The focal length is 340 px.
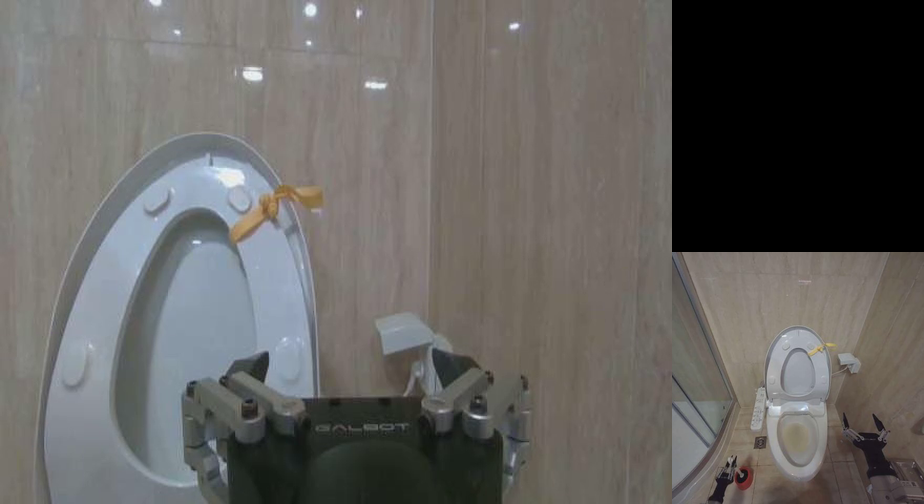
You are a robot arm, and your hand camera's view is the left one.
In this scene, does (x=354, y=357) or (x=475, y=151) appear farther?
(x=354, y=357)

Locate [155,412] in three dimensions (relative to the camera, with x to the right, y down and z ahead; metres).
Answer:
(-0.281, 0.178, 0.521)

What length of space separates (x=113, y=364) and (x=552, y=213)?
603 millimetres

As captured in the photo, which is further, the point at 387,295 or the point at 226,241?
the point at 387,295

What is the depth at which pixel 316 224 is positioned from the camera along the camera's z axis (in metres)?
0.82

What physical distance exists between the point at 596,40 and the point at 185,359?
2.045ft

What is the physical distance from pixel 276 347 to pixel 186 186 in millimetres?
237

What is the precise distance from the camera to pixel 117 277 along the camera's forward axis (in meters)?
0.49

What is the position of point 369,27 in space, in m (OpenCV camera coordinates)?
(0.077, -0.417, 0.807)

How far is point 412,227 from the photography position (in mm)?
837

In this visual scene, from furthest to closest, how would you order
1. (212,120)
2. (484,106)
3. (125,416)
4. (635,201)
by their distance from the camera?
1. (212,120)
2. (484,106)
3. (125,416)
4. (635,201)

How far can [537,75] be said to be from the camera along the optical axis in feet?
1.49

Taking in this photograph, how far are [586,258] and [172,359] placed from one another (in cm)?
57.2

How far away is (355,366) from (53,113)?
826 mm

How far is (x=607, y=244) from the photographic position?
346 millimetres

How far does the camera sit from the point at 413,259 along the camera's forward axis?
0.84m

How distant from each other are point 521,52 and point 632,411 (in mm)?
379

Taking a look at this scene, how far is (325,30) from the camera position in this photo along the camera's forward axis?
31.47 inches

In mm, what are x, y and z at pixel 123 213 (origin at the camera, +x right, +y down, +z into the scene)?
(-325, -52, 514)

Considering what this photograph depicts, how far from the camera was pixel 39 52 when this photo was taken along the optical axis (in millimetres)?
756

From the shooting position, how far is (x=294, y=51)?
79.5 centimetres

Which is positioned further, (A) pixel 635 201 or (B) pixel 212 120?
(B) pixel 212 120

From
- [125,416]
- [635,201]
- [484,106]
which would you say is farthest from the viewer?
[484,106]
